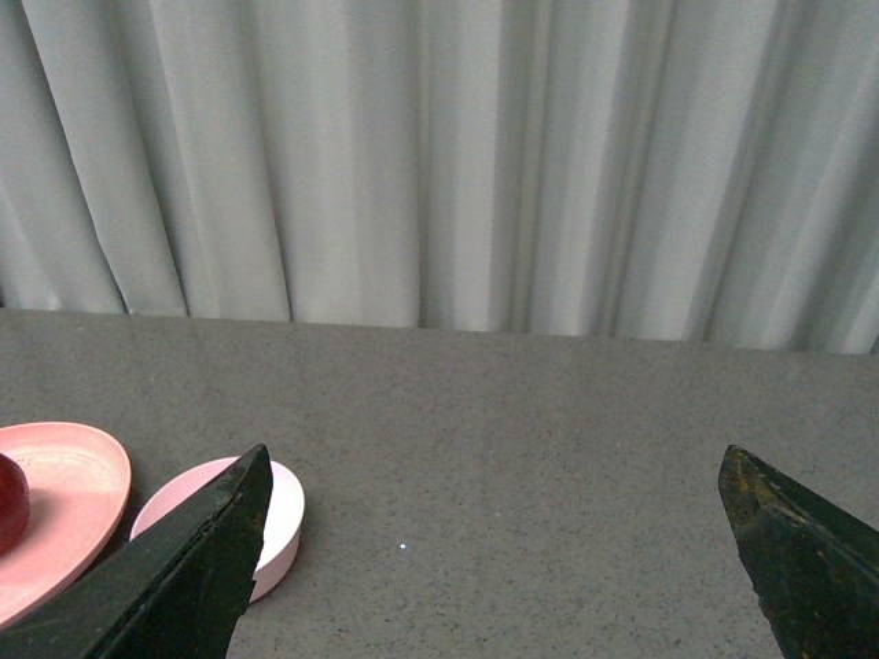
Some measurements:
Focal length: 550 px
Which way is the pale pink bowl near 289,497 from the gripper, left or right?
left
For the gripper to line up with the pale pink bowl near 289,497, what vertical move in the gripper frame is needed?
down 26.0 cm
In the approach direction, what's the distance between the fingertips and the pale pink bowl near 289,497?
~23.7 cm
